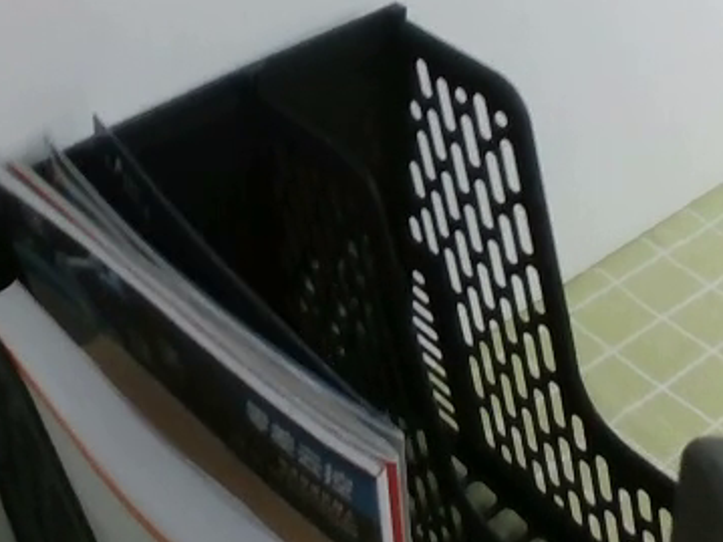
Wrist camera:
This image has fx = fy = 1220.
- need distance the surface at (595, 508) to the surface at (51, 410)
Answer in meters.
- approximately 0.324 m
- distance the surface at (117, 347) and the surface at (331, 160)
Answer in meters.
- approximately 0.126 m
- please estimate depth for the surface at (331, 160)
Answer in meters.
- approximately 0.517 m
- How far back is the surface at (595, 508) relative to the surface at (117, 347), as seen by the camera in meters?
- approximately 0.180 m
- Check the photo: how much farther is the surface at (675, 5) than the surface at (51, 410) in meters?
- approximately 0.325 m
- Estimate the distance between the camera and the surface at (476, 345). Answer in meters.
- approximately 0.640 m
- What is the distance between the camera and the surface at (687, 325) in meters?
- approximately 0.806 m
